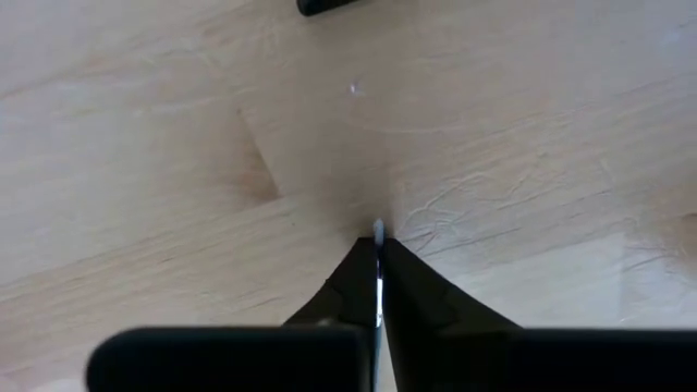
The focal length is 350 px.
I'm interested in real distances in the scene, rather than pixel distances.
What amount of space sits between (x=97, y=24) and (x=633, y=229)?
0.154 meters

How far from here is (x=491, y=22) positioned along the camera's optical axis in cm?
7.8

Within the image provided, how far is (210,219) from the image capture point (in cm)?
9.9

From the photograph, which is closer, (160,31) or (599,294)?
(160,31)

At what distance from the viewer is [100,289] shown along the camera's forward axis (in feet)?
0.357

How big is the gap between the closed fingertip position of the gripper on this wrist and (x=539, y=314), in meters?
0.065

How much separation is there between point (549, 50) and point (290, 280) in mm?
94

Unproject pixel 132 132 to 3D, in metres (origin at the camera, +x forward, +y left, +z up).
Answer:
(0.086, 0.052, 0.015)

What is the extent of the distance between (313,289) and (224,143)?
5.4cm

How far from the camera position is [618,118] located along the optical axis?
91 mm

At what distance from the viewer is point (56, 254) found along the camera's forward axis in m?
0.102

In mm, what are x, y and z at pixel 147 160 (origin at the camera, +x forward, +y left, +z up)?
(90, 51, 8)

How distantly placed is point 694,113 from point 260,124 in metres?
0.112

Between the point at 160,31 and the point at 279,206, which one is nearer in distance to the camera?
the point at 160,31

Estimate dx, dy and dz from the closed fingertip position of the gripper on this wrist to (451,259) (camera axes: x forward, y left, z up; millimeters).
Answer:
(2, -22, -2)

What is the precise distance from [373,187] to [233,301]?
59mm

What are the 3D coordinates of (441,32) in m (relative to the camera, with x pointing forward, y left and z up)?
(0.079, -0.021, 0.036)

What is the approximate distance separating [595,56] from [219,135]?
0.092m

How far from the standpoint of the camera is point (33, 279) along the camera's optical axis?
106 mm

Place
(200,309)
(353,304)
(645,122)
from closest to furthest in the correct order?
(353,304), (645,122), (200,309)

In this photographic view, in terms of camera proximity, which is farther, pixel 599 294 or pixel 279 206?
pixel 599 294

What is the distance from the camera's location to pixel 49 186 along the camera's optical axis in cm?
9.2

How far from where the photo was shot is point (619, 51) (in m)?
0.083

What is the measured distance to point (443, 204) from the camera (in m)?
0.100

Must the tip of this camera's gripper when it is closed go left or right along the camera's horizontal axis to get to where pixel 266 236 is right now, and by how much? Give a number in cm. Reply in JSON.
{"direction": "left", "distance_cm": 3.4}

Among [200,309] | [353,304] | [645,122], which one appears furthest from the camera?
[200,309]

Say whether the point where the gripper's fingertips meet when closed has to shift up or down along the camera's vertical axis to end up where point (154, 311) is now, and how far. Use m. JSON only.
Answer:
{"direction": "down", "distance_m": 0.020}
